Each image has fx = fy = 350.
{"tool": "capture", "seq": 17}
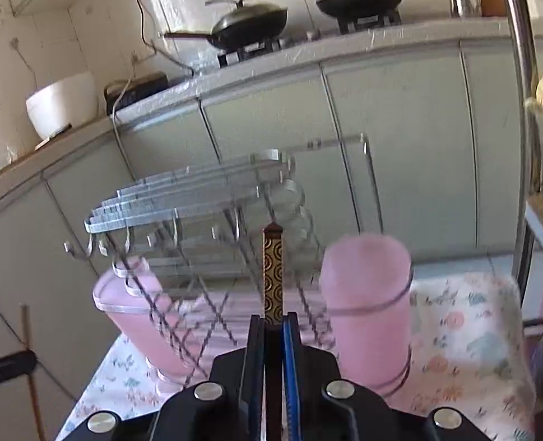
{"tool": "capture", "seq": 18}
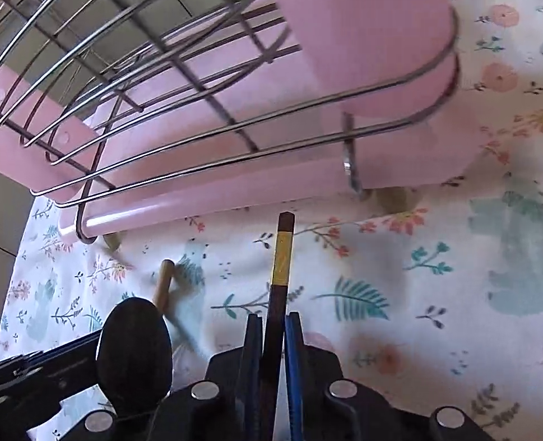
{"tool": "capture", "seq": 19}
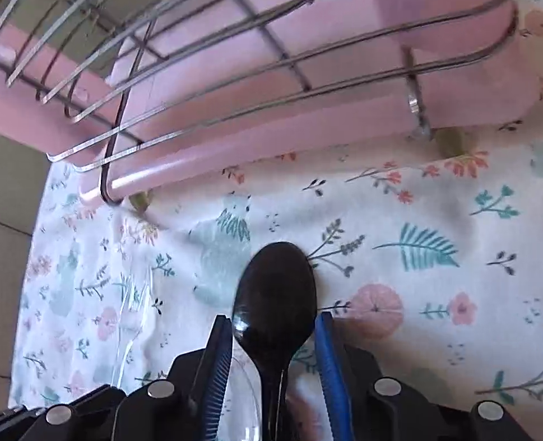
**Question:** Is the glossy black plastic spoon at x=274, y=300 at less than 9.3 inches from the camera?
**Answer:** yes

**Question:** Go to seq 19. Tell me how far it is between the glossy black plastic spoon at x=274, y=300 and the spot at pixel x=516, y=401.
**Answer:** around 3.8 inches

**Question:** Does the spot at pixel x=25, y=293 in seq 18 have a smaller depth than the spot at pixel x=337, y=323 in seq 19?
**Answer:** no

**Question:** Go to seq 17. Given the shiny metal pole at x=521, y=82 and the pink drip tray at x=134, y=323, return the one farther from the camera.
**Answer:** the shiny metal pole

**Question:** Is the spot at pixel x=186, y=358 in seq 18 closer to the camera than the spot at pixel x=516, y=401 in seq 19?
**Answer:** no

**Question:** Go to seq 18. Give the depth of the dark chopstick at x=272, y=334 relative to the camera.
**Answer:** around 4.4 inches

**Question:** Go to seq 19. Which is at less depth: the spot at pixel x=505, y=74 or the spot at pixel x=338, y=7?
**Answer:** the spot at pixel x=505, y=74

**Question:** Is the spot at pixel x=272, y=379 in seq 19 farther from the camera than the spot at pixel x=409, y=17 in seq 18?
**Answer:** yes

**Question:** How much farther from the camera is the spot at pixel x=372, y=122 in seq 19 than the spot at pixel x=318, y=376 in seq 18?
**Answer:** 1.3 inches

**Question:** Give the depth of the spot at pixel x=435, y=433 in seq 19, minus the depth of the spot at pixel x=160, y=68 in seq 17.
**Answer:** -59.2 inches

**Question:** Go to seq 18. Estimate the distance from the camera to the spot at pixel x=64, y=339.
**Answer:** around 8.2 inches

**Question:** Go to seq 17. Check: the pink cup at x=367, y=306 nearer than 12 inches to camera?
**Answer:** yes

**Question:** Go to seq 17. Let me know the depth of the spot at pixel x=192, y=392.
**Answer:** around 2.9 inches

